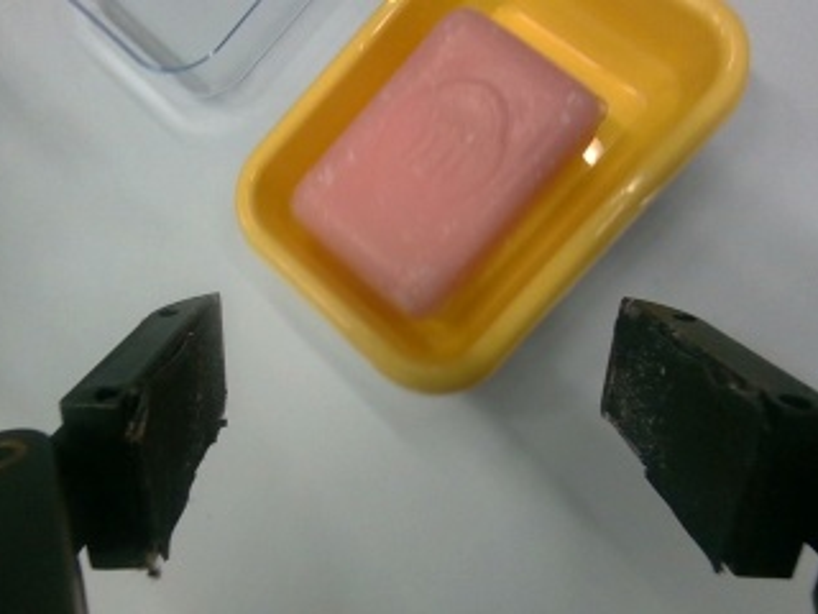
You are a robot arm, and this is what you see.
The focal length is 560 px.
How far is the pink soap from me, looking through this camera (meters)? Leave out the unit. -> 0.146
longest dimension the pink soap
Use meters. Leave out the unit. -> 0.075
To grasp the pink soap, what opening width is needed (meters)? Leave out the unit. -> 0.050
